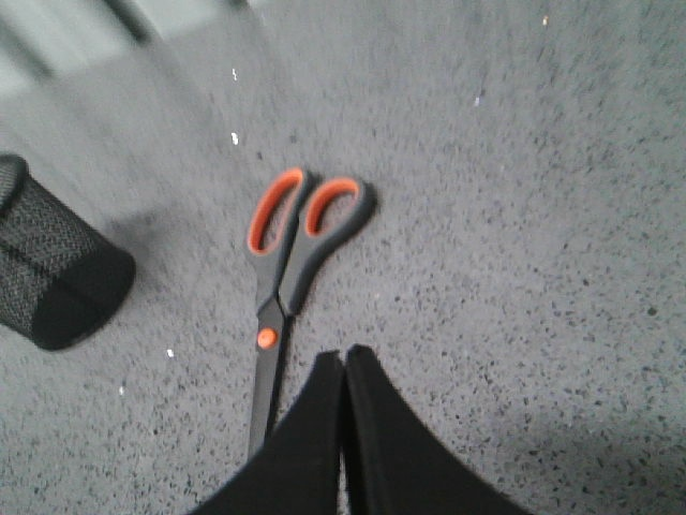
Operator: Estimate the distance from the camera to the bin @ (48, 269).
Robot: Roughly 31.4cm.
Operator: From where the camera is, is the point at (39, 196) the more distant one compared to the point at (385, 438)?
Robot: yep
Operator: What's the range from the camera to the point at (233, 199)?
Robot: I'd say 36.3cm.
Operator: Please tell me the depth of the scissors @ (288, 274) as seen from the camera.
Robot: I'd estimate 28.5cm.
